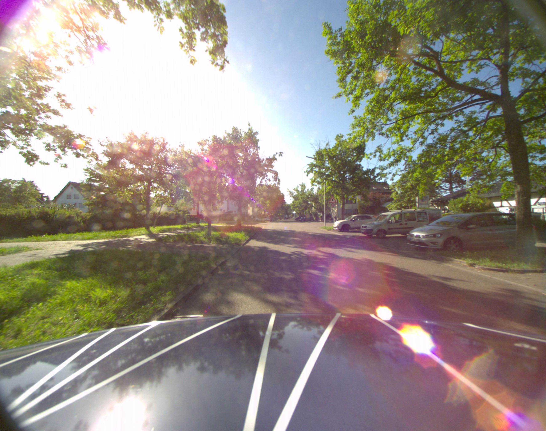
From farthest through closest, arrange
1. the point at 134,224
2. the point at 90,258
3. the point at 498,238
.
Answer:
the point at 134,224
the point at 498,238
the point at 90,258

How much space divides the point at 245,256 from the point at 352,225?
1292 centimetres

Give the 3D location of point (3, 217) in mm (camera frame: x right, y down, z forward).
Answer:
(-20169, -26, 14271)

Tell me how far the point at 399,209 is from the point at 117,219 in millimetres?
37756

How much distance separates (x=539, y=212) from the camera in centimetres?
1432

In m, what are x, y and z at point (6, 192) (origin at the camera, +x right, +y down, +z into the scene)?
(-81.05, -7.72, 57.99)

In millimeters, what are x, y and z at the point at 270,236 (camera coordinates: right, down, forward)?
(-292, 1512, 15091)

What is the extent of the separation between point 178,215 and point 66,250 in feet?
90.4

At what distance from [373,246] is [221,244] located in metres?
8.30

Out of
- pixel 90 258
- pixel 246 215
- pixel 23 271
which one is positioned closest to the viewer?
pixel 23 271

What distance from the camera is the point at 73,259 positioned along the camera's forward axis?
6.07 meters

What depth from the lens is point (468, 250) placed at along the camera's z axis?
733 centimetres

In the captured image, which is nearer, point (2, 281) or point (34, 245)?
point (2, 281)

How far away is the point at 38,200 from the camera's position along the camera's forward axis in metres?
62.5

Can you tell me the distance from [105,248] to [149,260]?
425cm

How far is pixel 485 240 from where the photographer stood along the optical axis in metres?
7.31

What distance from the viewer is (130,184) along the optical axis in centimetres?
1536

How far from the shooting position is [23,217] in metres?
15.2

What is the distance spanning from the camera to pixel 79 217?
1838 centimetres

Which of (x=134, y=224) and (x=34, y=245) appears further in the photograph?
(x=134, y=224)

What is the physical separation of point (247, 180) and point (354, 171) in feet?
35.9

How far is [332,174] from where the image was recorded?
831 inches

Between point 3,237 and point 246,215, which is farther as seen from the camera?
point 246,215
